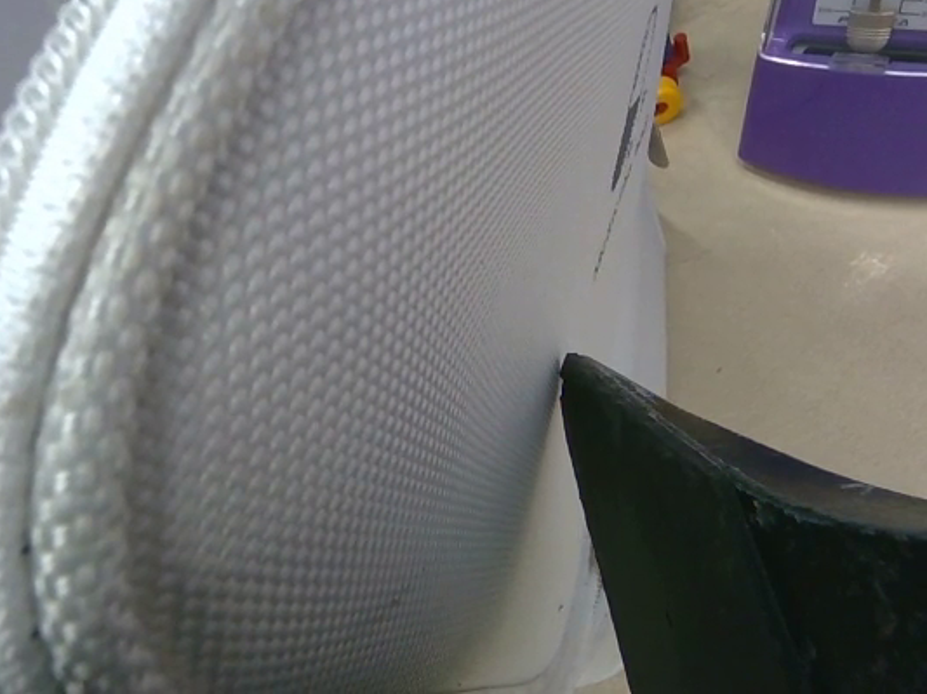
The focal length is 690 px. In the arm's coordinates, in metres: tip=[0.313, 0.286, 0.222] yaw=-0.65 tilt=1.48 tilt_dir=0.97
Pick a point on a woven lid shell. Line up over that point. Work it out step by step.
Woven lid shell: pixel (388, 207)
Spot straight below the gripper: (587, 554)
Error right in the picture ~ 0.040 m, after correcting for the viewing angle (in raw pixels, the point is left of the landing spot)
Error up in the picture ~ -0.024 m, after correcting for the viewing angle (in raw pixels, the point is above the landing spot)
Picture right, in the arm's axes = (cos(yaw), sin(yaw)) = (cos(-0.65), sin(-0.65)) = (0.796, -0.605)
Picture up, in the arm's axes = (-sin(yaw), cos(yaw)) = (0.605, 0.796)
Move = error right * picture right + error up * picture up = 0.040 * (0.796, -0.605) + (-0.024) * (0.605, 0.796) = (0.017, -0.043) m
New position = tip + move = (0.313, 0.286) + (0.017, -0.043) = (0.330, 0.243) m
Length of the move = sqrt(0.017**2 + (-0.043)**2) = 0.046 m
Already lined up (within 0.02 m)? 0.046 >= 0.02, so no
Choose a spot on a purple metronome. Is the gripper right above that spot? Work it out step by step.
Purple metronome: pixel (858, 53)
Spot straight below the gripper: (587, 554)
Error right in the picture ~ 0.154 m
Error up in the picture ~ 0.164 m
Picture right, in the arm's axes = (cos(yaw), sin(yaw)) = (cos(-0.65), sin(-0.65)) = (0.796, -0.605)
Picture up, in the arm's axes = (-sin(yaw), cos(yaw)) = (0.605, 0.796)
Move = error right * picture right + error up * picture up = 0.154 * (0.796, -0.605) + 0.164 * (0.605, 0.796) = (0.222, 0.037) m
New position = tip + move = (0.313, 0.286) + (0.222, 0.037) = (0.535, 0.323) m
Length of the move = sqrt(0.222**2 + 0.037**2) = 0.225 m
Lined up (within 0.02 m)? 0.225 >= 0.02, so no
